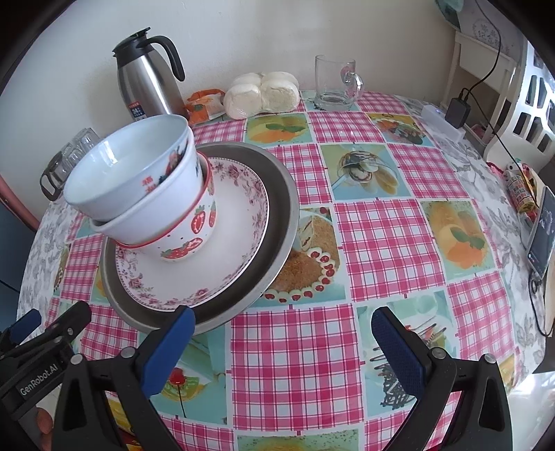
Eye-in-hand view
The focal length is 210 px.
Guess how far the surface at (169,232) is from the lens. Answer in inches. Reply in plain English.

It's about 5.5 inches away.

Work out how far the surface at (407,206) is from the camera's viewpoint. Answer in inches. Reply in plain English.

Looks like 9.6 inches.

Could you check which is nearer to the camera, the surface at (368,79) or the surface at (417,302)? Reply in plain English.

I'd say the surface at (417,302).

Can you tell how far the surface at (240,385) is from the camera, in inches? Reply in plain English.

About 6.7 inches.

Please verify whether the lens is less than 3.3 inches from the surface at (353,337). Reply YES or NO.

NO

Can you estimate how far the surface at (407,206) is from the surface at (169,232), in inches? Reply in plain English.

Somewhere around 10.8 inches.

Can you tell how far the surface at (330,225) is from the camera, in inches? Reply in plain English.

Roughly 9.6 inches from the viewpoint.

